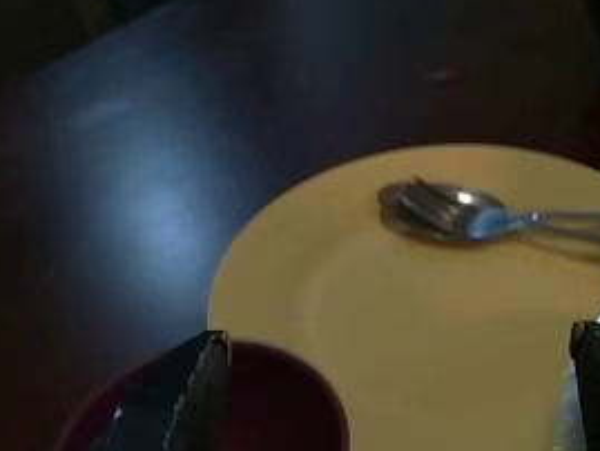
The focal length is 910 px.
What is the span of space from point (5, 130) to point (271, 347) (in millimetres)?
354

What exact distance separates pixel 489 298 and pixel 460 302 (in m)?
0.013

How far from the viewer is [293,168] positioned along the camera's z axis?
52.0 cm

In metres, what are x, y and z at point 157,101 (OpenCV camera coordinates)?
(-0.094, -0.082, 0.606)

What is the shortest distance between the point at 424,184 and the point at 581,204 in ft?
0.255

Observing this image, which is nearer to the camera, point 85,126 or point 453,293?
point 453,293

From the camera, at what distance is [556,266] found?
16.72 inches

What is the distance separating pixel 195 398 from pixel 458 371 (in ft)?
0.989

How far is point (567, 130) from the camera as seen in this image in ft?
1.706

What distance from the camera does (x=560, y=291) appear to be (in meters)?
0.411

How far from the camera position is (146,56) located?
2.174ft

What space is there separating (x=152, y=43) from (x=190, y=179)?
0.193 m

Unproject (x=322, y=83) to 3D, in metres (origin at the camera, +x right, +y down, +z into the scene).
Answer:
(0.015, -0.092, 0.594)

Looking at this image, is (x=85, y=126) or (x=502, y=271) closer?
(x=502, y=271)

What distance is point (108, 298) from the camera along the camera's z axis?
17.76 inches

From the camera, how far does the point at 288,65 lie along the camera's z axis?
0.621 metres

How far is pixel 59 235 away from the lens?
0.500m

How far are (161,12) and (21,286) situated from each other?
330 millimetres

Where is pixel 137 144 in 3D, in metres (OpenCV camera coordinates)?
(-0.101, -0.051, 0.567)

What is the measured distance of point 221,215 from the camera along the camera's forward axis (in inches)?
19.45

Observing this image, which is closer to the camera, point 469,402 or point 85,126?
point 469,402
